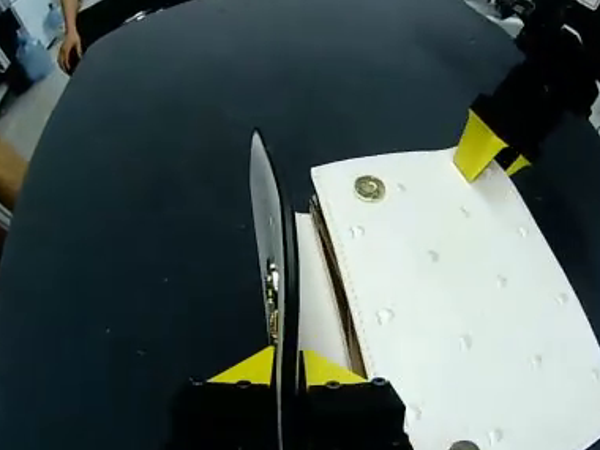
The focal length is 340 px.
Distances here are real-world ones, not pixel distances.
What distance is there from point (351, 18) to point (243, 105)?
0.741 ft

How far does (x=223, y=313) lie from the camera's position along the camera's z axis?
0.703ft

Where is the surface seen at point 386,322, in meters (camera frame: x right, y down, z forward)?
(0.043, 0.048, 0.156)

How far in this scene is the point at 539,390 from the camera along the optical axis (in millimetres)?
138

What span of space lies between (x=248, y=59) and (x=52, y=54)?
3.88 metres

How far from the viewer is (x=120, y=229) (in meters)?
0.26

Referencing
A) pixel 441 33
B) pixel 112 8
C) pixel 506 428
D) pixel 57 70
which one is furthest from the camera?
pixel 57 70

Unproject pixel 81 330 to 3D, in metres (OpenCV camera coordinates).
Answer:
(-0.173, 0.083, 0.215)

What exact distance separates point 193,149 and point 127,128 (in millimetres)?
107

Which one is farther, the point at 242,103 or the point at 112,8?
the point at 112,8

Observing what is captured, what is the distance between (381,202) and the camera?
0.20 m

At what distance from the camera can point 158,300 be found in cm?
22.3

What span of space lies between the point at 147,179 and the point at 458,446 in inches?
12.24

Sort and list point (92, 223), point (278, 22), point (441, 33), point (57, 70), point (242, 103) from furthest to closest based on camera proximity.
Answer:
point (57, 70), point (278, 22), point (441, 33), point (242, 103), point (92, 223)

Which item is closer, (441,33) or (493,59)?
(493,59)

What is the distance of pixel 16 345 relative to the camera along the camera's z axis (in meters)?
0.21

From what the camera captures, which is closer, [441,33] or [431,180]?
[431,180]

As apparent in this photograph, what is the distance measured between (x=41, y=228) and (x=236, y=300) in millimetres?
239

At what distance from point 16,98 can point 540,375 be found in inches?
156.30

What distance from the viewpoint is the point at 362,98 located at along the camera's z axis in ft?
1.00

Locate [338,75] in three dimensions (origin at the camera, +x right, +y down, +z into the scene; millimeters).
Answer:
(42, -159, 328)

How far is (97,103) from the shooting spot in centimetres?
37.2

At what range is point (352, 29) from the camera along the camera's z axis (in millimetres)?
380
